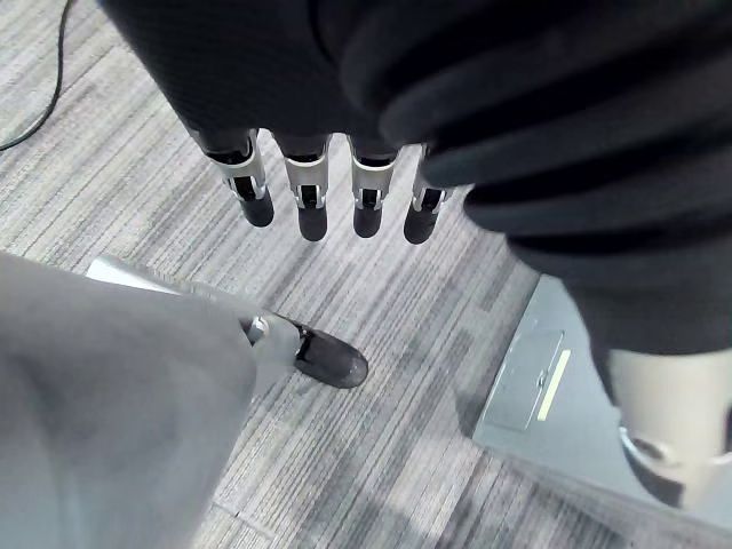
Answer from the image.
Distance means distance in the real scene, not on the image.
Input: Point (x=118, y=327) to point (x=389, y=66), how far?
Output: 0.158 m.
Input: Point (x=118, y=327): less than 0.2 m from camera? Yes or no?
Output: Yes.
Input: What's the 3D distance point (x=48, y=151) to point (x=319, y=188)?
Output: 0.636 m.
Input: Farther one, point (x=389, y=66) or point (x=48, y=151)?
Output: Point (x=48, y=151).
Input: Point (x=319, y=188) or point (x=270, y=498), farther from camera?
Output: Point (x=270, y=498).
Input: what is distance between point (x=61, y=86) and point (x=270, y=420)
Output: 0.642 m.
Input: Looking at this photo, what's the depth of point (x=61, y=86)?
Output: 0.566 m.
